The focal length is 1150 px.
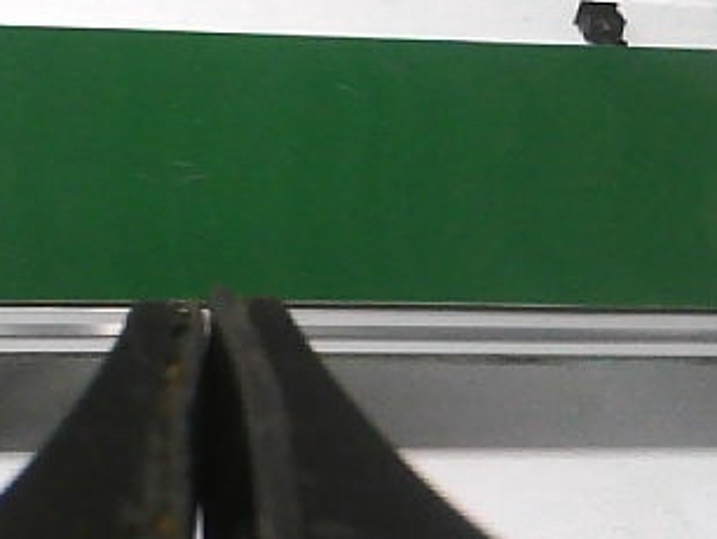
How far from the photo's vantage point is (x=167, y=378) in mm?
100

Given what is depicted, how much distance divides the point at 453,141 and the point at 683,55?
13.1 cm

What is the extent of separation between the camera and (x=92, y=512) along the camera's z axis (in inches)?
3.07

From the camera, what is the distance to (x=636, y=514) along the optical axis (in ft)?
1.40

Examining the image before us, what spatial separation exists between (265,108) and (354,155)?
40 mm

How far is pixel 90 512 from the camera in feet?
0.26

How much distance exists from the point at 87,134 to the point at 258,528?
0.34 meters

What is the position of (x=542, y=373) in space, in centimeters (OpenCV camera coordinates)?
(6.9, 3.8, 46.3)

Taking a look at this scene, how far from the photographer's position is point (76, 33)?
446mm

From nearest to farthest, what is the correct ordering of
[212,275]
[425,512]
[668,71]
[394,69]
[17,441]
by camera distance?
[425,512], [212,275], [17,441], [394,69], [668,71]

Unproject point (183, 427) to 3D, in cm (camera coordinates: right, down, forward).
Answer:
(-1.4, 1.3, 9.3)

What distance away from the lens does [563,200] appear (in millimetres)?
427

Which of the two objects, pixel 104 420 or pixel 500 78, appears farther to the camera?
pixel 500 78

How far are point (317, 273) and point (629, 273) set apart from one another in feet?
0.35

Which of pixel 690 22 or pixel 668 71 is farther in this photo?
pixel 690 22

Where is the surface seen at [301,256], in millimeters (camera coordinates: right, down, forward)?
(-19, -4, 383)

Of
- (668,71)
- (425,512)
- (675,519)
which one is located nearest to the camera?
(425,512)

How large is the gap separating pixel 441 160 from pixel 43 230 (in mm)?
150

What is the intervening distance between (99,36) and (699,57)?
0.840ft

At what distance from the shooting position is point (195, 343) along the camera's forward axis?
11.0cm

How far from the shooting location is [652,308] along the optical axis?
1.303 feet

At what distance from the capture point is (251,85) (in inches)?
17.44

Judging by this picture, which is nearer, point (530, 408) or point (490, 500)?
point (490, 500)
